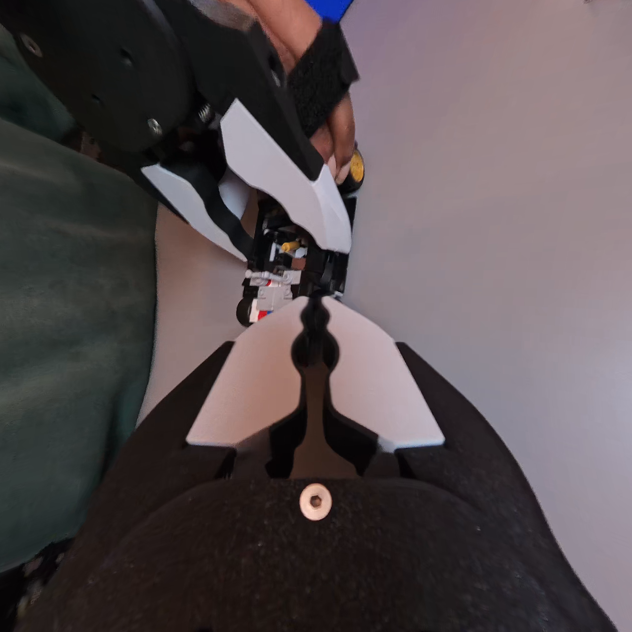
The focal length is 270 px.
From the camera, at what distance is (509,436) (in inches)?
4.37

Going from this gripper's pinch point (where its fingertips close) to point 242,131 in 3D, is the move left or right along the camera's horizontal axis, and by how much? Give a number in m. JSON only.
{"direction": "left", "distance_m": 0.028}

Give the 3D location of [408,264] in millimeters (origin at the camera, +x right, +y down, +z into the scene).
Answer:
(52, -29, 150)

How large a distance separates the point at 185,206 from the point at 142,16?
0.283ft

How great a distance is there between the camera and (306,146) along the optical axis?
0.106m

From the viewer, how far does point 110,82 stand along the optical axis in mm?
98

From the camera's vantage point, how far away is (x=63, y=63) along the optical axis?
97 millimetres

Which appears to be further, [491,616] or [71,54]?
[71,54]

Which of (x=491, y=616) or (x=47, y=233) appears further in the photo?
(x=47, y=233)

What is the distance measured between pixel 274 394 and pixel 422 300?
0.100m

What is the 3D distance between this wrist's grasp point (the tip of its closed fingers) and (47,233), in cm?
27.9

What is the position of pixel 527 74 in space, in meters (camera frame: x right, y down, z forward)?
(0.104, -0.118, 0.130)

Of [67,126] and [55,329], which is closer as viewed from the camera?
[55,329]

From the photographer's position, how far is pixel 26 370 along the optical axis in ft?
0.718

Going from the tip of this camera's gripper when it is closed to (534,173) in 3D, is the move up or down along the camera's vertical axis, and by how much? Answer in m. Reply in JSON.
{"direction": "up", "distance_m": 0.057}

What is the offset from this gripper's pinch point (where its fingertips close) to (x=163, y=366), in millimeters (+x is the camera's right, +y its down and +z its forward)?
(-169, 65, 151)

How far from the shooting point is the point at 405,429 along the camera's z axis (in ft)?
0.218

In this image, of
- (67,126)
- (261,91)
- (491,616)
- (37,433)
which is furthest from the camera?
(67,126)

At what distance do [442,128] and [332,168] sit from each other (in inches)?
2.83

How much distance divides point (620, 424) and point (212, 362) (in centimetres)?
14.3

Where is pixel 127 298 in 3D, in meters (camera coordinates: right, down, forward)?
(-0.210, -0.020, 0.296)

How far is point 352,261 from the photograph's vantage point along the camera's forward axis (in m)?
0.172

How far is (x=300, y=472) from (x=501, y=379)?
127 millimetres

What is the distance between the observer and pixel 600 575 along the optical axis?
9.0cm

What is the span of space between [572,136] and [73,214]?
1.278 ft

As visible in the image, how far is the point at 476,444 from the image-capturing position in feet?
0.207

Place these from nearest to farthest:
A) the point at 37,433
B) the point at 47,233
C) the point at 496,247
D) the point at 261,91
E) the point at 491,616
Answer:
1. the point at 491,616
2. the point at 261,91
3. the point at 496,247
4. the point at 37,433
5. the point at 47,233
